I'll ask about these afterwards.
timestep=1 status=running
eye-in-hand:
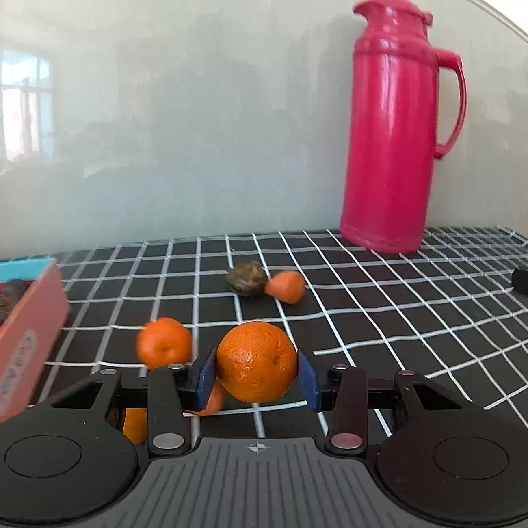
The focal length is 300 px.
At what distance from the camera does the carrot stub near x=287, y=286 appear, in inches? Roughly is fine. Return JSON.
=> {"answer_in": 11}
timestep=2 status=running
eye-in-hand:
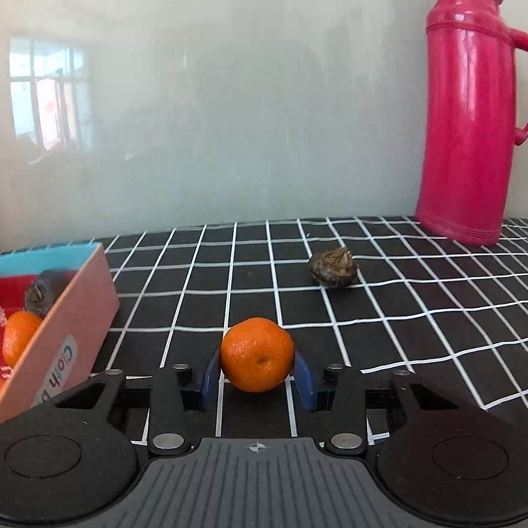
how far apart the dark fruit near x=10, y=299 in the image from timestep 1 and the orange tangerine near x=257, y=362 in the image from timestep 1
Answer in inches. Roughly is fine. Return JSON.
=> {"answer_in": 10}
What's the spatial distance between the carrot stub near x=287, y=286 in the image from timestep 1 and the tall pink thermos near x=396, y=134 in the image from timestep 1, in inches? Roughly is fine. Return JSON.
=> {"answer_in": 10}
